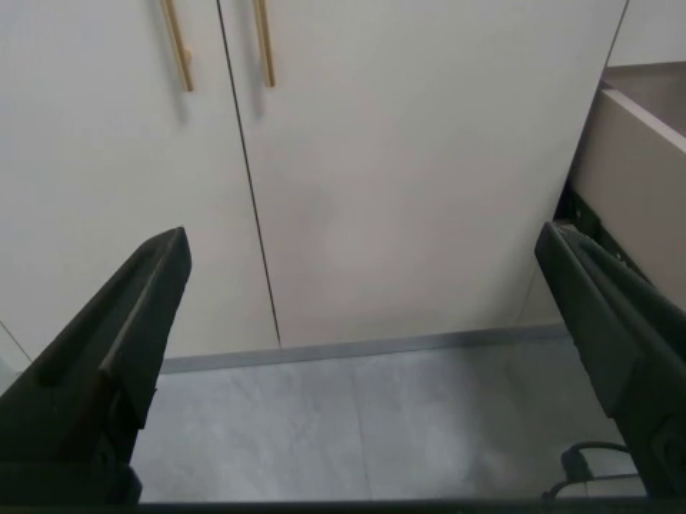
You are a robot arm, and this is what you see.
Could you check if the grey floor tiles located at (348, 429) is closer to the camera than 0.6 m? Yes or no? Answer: no
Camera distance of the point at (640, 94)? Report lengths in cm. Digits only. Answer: 65.7
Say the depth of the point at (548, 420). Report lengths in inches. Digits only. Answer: 32.8
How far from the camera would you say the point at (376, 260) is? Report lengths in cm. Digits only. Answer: 70.1
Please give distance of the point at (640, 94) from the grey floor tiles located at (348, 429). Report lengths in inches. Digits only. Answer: 27.5
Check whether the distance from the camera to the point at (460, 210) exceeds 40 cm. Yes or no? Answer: yes
